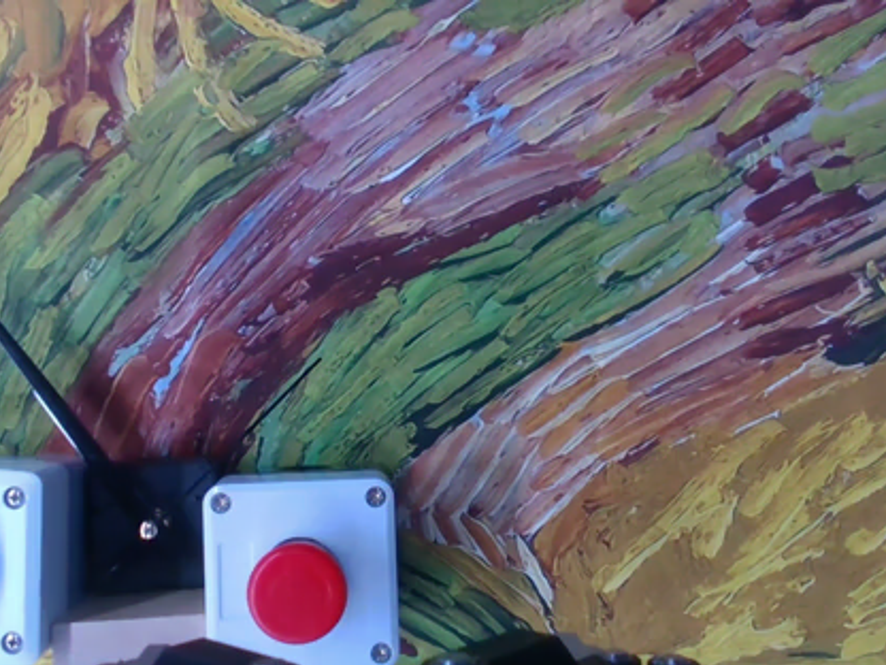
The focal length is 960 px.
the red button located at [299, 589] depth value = 32.7 centimetres
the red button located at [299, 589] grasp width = 3.3 centimetres
